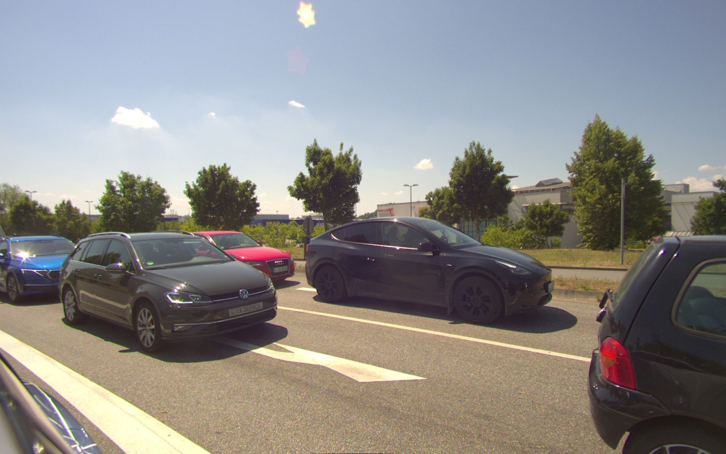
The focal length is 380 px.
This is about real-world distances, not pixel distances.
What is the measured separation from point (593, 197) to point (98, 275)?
2581 cm

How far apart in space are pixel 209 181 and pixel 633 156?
112ft

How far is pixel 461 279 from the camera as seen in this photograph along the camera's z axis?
19.2 ft

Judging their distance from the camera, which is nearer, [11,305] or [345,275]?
[345,275]

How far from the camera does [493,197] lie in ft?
94.1

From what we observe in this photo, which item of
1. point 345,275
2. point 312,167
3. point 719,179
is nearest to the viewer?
point 345,275

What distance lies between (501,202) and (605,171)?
7587mm

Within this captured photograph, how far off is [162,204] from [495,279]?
45926 mm

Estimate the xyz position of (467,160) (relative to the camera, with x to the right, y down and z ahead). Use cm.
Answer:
(842, -482, 2890)

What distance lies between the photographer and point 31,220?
135 ft

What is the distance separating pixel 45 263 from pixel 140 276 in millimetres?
5519

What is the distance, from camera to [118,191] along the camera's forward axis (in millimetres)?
41200

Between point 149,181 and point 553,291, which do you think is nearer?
point 553,291

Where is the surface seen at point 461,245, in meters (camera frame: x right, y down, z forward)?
(2.02, 0.37, 7.34)

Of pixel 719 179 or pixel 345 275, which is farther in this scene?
pixel 719 179

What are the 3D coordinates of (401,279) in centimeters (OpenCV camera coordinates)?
(73, 86, 626)

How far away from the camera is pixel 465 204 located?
29.8 metres

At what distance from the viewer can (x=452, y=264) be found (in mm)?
5738

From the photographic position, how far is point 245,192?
130 ft

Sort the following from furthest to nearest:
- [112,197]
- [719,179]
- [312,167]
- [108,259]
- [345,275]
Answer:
[112,197], [719,179], [312,167], [345,275], [108,259]

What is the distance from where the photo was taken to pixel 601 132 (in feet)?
76.4

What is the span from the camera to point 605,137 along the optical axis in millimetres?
23078

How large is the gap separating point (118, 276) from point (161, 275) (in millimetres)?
1029
